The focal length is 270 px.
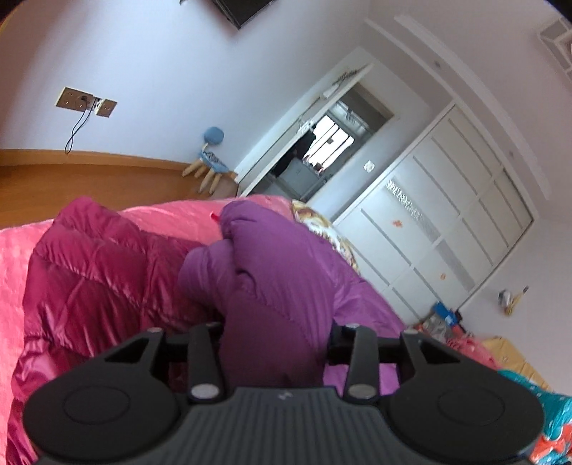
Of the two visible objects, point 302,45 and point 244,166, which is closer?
point 302,45

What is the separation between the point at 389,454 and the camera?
3.9 centimetres

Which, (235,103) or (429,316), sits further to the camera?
(429,316)

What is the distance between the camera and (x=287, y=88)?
2143 mm

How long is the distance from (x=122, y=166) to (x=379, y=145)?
2.383m

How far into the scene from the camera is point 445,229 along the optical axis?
2272mm

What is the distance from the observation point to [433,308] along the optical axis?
7.898 ft

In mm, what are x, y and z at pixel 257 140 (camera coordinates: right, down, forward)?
(-255, -1172, 2612)

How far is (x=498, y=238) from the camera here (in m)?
2.153

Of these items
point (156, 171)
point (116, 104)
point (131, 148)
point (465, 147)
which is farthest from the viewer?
point (465, 147)

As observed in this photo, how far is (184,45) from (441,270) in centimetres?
276.0

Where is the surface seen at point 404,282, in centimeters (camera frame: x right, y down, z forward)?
(120.2, 28.7, 244.5)

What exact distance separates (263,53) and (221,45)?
17.18 inches

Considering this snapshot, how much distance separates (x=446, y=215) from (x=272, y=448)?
2746 mm

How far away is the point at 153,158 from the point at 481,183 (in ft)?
9.536

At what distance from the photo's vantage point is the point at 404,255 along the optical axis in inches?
94.52

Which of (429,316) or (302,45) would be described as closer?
(302,45)

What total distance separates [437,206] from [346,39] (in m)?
1.878

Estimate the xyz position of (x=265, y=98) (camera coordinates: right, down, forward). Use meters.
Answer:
(-0.143, -1.318, 2.023)

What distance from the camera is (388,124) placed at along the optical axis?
248.0 centimetres

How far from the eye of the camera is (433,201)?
88.66 inches

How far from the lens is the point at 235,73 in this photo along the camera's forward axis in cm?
144.9

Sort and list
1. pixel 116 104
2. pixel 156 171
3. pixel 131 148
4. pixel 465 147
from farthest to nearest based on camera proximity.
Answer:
pixel 465 147, pixel 156 171, pixel 131 148, pixel 116 104
